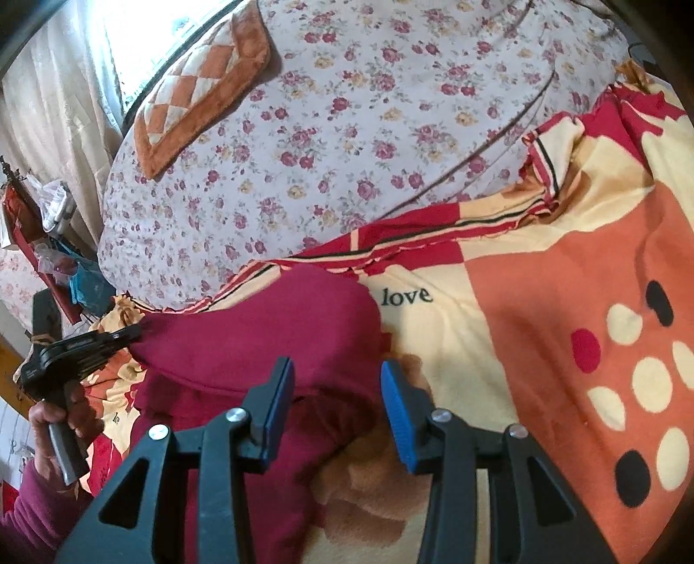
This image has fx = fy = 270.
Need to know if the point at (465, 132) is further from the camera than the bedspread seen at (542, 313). yes
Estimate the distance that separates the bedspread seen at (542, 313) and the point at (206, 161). I get 53.1 cm.
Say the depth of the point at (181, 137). It's roughly 38.2 cm from the lens.
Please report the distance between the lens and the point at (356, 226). It's roughly 35.2 cm from the lens.
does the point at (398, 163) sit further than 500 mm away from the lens no
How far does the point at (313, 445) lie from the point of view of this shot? 15.2 cm.
